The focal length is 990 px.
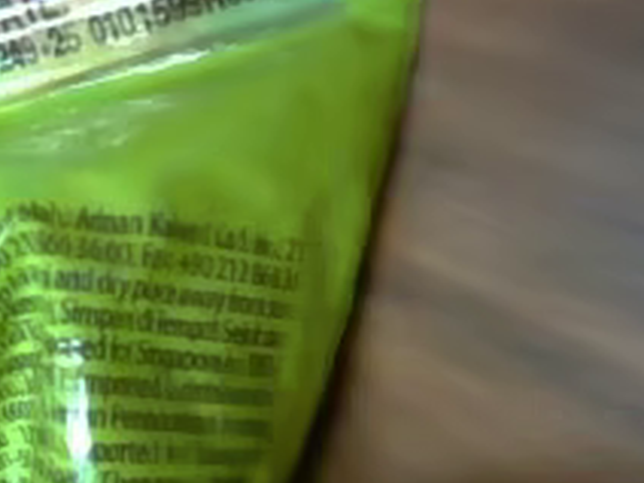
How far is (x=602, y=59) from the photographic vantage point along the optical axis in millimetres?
77

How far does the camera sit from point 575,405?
0.081m

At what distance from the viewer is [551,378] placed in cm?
8.2

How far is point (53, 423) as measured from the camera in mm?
72

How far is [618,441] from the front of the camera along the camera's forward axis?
0.080 m

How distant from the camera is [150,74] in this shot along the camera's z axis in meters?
0.084

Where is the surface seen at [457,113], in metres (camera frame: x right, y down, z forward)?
(0.010, -0.010, 0.082)

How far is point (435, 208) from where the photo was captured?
0.276 ft

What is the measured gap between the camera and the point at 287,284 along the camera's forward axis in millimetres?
82

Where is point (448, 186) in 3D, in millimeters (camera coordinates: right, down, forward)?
(10, -4, 83)

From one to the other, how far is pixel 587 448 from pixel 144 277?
0.121 feet

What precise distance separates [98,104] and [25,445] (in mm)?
30

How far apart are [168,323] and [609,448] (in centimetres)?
3.5

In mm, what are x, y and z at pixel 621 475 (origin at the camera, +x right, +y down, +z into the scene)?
(23, 18, 80)

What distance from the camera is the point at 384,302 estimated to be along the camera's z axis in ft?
0.287

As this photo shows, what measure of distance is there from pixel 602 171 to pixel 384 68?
0.018m

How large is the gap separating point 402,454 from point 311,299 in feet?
0.056
